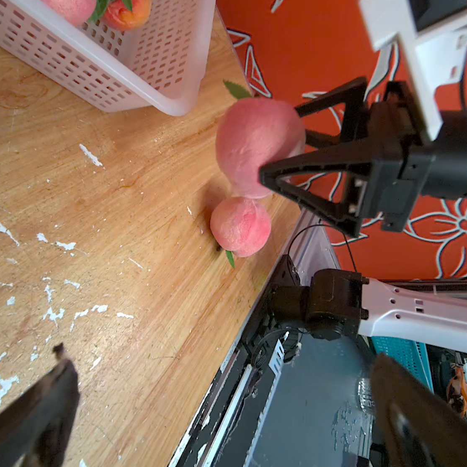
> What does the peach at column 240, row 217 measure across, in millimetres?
~78 mm
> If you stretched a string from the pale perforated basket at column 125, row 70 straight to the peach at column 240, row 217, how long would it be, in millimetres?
~208 mm
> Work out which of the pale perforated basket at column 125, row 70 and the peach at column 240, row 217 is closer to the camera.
The pale perforated basket
